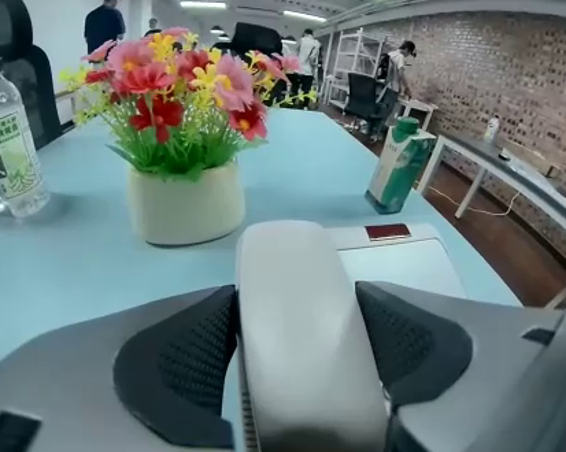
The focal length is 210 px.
**Question:** Find a flower pot. Give the pixel, then the depth in cm.
**Answer:** (x=181, y=165), 15.2 centimeters

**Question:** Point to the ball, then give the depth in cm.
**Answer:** No ball in view, so I can't say.

